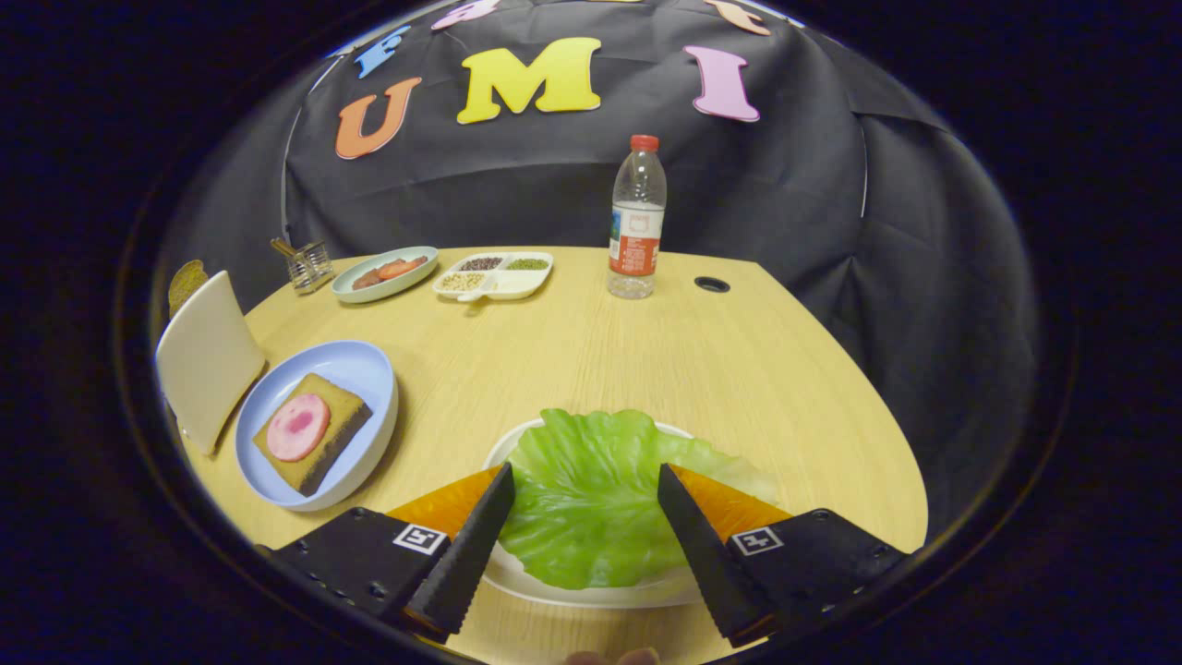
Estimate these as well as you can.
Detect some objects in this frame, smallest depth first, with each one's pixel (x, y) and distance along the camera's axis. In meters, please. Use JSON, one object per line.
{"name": "clear plastic bottle", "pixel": [639, 198], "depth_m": 0.291}
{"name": "white divided tray", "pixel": [495, 283], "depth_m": 0.382}

